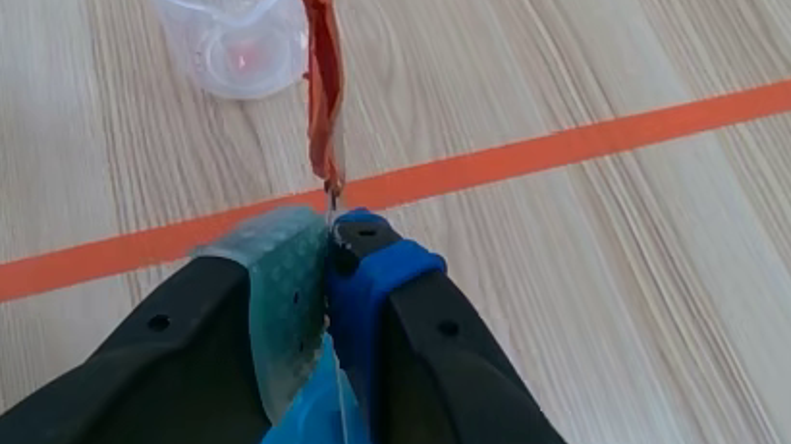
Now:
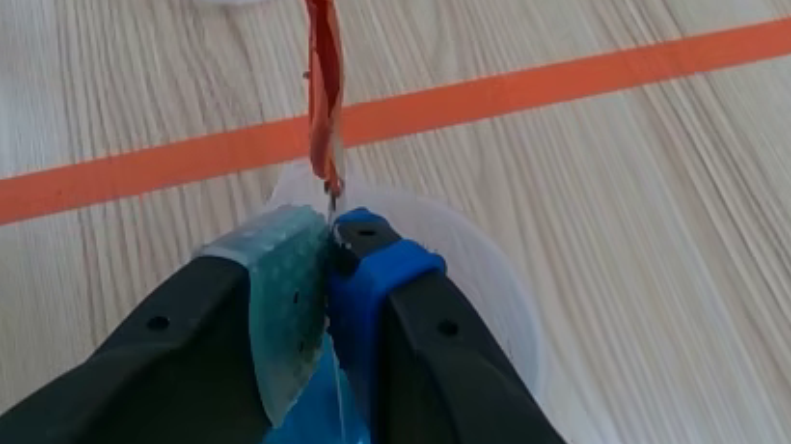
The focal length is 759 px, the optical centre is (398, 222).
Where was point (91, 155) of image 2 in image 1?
[135, 227]
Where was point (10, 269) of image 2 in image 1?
[75, 321]
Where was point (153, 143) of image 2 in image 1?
[184, 217]
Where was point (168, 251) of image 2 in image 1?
hidden
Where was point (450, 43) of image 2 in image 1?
[424, 127]
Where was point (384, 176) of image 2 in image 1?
hidden
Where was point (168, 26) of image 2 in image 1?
[194, 116]
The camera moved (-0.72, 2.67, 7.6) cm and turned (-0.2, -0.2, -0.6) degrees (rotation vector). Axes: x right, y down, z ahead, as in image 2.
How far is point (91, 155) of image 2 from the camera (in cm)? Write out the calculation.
Same point in image 1: (135, 227)
Lens distortion: small
Corrected for the turn = (135, 227) rotated by (0.2, 0.2, 0.6) degrees = (138, 222)
Shift in y = 222 − 155 = 67 px
Pixels from centre = 222 − 222 = 0 px
Depth = (focal length × move down − pixels from centre × move ahead) / shift = (759 × 2.67 − 0 × 7.6) / 67 = (2026.53 − 0) / 67 = 2026.53 / 67 = 30.2 cm
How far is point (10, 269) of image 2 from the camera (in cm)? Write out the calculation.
Same point in image 1: (75, 321)
Lens distortion: small
Corrected for the turn = (75, 321) rotated by (0.2, 0.2, 0.6) degrees = (77, 315)
Shift in x = 77 − 10 = 67 px
Pixels from centre = 77 − 398 = -321 px
Depth = (focal length × move right − pixels from centre × move ahead) / shift = (759 × (-0.72) − (-321) × 7.6) / 67 = (-546.48 − (-2439.6)) / 67 = 1893.12 / 67 = 28.3 cm
